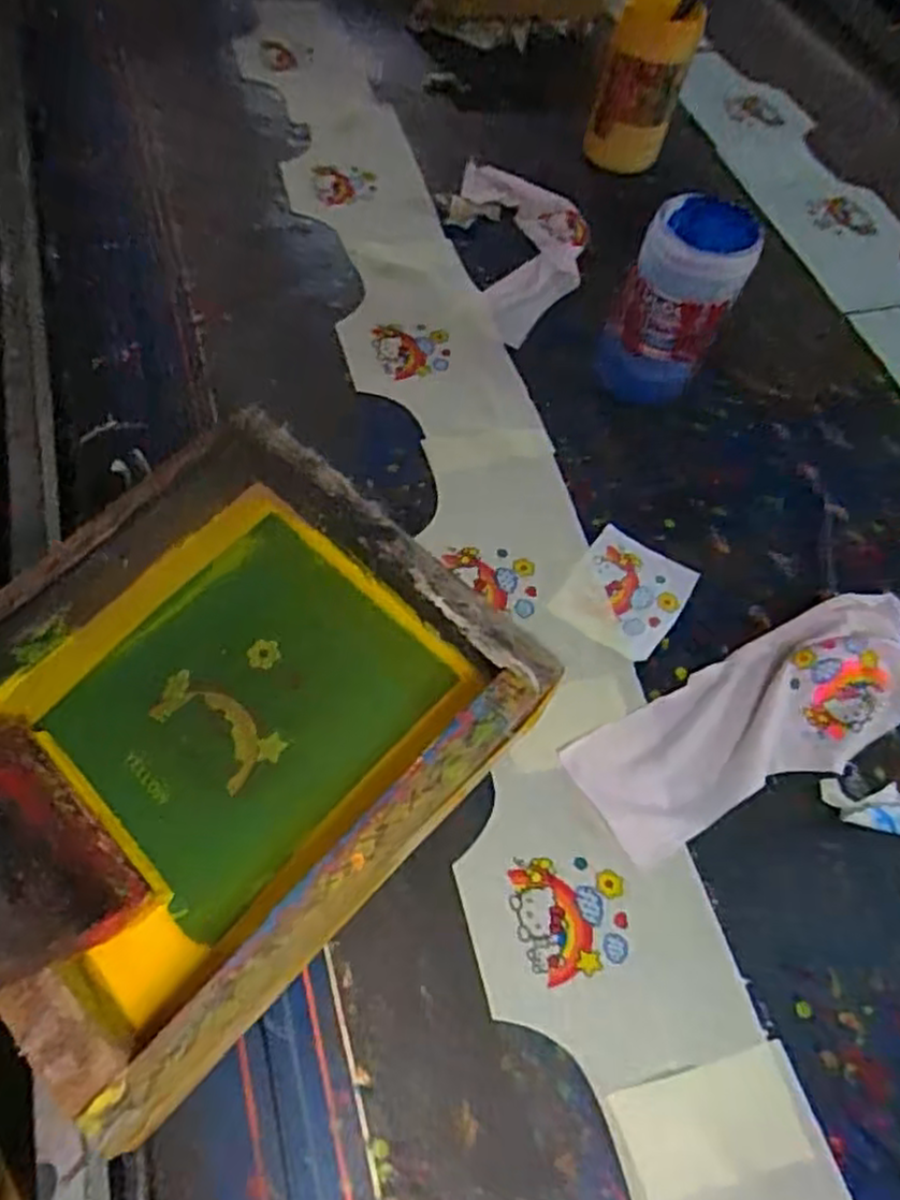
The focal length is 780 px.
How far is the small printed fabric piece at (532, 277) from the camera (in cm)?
88.6
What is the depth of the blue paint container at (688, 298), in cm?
72.8
